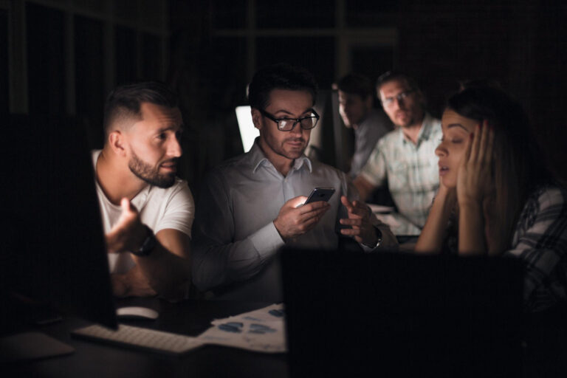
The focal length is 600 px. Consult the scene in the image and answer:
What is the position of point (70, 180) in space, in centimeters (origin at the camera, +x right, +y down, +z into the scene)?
(-42, -2, 118)

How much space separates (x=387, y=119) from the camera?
4480mm

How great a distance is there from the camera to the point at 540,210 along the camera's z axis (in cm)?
184

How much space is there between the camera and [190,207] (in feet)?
6.73

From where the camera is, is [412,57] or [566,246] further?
[412,57]

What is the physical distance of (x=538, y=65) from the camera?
590cm

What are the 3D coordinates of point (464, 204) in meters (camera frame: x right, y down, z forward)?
(0.64, 0.06, 2.11)

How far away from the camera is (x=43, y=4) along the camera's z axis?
4.55 m

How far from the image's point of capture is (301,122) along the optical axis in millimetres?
2115

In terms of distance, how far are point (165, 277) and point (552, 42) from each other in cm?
531

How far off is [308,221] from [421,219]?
1526 millimetres

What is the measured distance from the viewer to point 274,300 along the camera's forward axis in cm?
217

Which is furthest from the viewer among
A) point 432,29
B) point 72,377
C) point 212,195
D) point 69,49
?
point 432,29

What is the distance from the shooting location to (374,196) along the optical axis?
13.0 ft

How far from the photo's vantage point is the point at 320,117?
239 centimetres

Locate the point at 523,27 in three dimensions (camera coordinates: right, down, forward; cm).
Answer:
(240, -161, 599)

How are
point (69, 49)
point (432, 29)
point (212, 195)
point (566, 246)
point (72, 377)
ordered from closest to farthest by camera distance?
point (72, 377) → point (566, 246) → point (212, 195) → point (69, 49) → point (432, 29)

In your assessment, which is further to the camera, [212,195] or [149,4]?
[149,4]

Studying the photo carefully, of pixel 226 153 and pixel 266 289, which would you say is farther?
pixel 226 153

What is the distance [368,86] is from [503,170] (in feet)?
9.12

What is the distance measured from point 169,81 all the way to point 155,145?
6.99 ft

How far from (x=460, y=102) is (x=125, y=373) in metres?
1.48

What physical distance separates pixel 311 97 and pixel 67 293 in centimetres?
119
